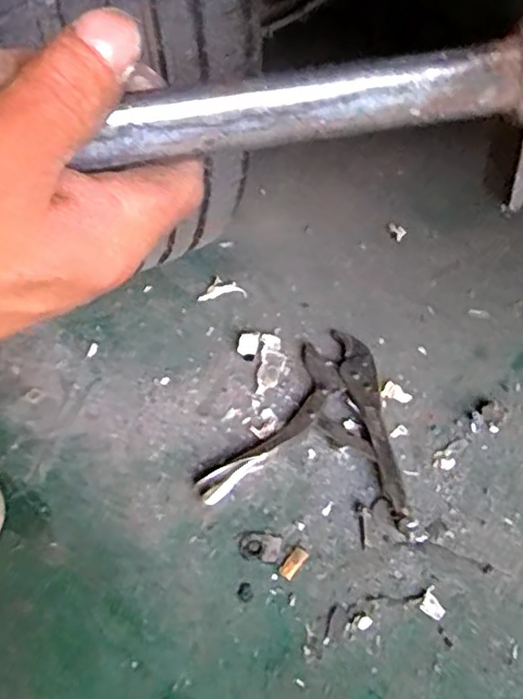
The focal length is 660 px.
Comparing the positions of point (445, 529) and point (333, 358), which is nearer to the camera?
point (445, 529)

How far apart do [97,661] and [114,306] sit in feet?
1.214

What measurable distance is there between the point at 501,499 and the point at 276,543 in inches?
7.55

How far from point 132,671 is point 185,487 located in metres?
0.151

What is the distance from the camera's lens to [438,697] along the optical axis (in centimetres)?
46.0

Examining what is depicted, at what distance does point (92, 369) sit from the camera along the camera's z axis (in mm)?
664

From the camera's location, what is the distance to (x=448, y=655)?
47.6 centimetres

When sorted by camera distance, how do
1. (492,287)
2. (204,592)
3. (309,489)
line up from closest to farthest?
(204,592) < (309,489) < (492,287)

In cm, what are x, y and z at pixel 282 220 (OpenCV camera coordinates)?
(2.6, -16.3, 83.3)

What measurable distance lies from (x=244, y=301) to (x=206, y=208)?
18.7cm

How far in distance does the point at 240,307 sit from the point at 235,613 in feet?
1.064

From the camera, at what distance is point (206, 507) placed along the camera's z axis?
1.837ft

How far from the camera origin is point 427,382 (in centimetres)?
63.2

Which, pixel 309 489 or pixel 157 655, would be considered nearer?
pixel 157 655

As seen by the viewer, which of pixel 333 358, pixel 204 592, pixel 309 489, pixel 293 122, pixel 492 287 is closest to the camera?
pixel 293 122

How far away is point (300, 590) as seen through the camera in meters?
0.512

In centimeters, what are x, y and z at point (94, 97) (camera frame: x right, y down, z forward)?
(-4.7, -7.1, 18.4)

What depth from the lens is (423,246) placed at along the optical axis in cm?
77.8

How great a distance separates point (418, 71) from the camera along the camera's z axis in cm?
22.5

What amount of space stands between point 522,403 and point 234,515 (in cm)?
28.7

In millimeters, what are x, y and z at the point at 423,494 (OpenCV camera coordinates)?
(135, 121, 555)

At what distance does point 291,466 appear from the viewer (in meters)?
0.582

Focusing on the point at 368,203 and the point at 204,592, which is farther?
the point at 368,203
